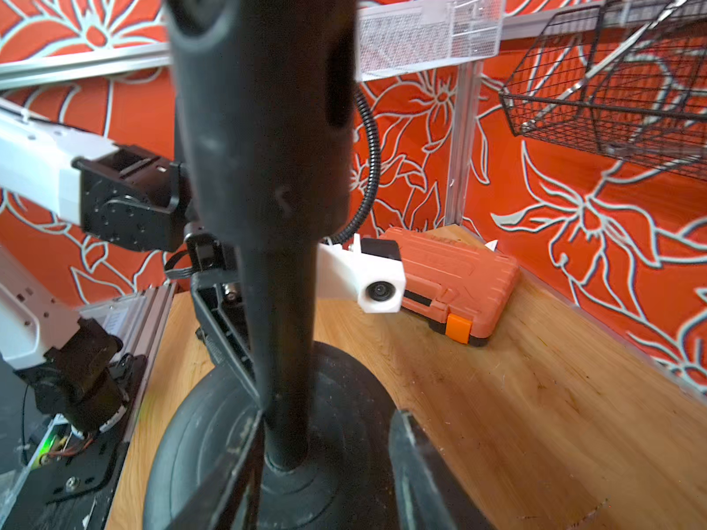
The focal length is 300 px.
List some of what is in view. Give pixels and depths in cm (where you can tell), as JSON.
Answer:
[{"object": "orange tool case", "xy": [457, 274], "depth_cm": 53.8}, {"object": "pole", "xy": [282, 343]}]

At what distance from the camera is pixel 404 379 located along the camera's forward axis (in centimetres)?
44.5

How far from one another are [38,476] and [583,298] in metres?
0.850

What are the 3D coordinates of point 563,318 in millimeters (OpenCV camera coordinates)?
(344, 82, 522)

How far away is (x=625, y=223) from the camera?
47.0cm

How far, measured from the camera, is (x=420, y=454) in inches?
2.95

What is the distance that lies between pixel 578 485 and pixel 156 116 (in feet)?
2.575

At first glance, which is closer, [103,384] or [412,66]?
[103,384]

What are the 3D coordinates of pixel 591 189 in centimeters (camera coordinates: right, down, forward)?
(37.6, -11.2, 50.3)

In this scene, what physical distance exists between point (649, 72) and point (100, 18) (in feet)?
2.583

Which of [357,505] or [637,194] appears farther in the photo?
[637,194]

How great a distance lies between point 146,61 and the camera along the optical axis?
0.461 meters

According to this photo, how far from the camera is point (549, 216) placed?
585 mm

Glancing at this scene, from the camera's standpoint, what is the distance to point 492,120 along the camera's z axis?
2.165 feet

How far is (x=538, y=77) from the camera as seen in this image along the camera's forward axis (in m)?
0.533

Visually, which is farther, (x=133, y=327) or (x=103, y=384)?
(x=133, y=327)

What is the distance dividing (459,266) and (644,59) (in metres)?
0.338

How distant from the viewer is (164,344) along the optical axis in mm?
526
